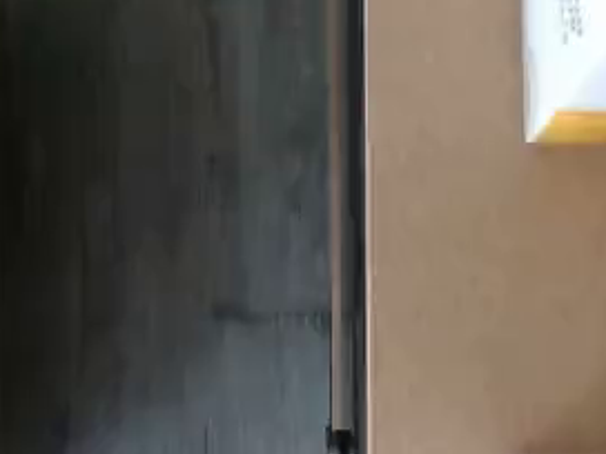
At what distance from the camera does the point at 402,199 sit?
24.6cm

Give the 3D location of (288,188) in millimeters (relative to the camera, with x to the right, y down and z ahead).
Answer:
(-10, -28, 994)

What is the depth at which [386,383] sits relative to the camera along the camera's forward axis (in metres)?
0.24

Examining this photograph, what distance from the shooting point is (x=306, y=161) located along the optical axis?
3.270ft

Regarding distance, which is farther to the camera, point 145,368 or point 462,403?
point 145,368

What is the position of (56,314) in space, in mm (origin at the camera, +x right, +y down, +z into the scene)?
(-173, 63, 981)

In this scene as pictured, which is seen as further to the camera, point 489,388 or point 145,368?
point 145,368

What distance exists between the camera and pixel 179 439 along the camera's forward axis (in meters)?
0.97

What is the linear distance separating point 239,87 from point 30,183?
16.4 cm

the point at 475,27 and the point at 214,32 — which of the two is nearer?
the point at 475,27

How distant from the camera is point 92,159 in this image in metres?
1.00

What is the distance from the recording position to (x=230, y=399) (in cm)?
97.0

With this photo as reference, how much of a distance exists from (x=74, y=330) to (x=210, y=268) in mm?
104

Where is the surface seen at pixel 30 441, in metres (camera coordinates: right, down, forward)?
(-0.190, 0.151, 0.967)

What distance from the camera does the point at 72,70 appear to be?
1007 mm

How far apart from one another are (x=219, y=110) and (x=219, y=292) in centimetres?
13.4

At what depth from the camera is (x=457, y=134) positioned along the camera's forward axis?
0.811ft

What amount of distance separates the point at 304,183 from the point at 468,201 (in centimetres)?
75.0

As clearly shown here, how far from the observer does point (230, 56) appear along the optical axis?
1008mm

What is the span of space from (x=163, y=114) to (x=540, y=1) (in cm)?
79.3

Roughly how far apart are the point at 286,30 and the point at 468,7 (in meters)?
0.77
